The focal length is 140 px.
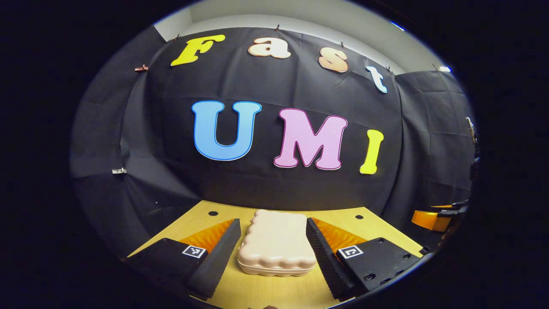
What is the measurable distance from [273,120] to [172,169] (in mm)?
661

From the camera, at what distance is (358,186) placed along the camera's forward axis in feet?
2.307

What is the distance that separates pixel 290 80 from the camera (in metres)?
0.565

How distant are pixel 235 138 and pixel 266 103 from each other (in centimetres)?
23.4

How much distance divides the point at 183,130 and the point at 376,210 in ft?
4.647

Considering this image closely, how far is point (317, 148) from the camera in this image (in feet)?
2.052

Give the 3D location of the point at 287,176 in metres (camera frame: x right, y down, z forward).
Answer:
(0.065, 0.109, 0.673)

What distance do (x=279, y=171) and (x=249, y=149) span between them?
18.7 cm

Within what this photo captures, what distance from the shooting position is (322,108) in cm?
59.4

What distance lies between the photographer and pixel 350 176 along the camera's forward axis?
2.234 ft

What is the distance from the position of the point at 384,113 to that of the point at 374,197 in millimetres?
634

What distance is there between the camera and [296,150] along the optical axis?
0.638 metres

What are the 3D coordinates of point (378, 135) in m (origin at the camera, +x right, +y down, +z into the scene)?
(0.626, -0.148, 0.640)

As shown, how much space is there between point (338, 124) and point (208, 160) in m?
0.681

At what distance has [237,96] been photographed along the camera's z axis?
58.6 cm

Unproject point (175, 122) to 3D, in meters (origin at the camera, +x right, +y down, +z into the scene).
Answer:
(-0.544, -0.214, 0.593)

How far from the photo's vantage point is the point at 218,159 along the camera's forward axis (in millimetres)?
627

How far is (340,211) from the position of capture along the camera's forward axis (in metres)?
0.729
